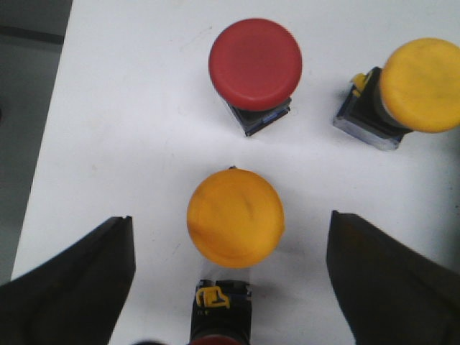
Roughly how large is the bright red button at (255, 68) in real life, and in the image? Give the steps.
Real size ≈ 3.8 cm
Opposite edges: (255, 19), (255, 111)
Apparent size = 111 − 19 = 92 px
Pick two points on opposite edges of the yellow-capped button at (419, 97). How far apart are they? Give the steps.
Real size ≈ 3.7 cm
Opposite edges: (419, 39), (419, 131)
Apparent size = 131 − 39 = 92 px
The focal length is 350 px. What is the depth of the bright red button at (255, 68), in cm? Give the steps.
Distance = focal length × real size / apparent size = 350 × 3.8 / 92 = 14.5 cm
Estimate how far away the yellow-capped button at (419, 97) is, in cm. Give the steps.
Distance = focal length × real size / apparent size = 350 × 3.7 / 92 = 14.1 cm
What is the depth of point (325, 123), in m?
0.21
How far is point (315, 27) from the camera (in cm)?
22.0
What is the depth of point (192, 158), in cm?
21.6
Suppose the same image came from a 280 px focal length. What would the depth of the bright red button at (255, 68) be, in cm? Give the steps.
Distance = focal length × real size / apparent size = 280 × 3.8 / 92 = 11.6 cm
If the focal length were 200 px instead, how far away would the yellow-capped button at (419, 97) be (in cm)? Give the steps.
Distance = focal length × real size / apparent size = 200 × 3.7 / 92 = 8.0 cm
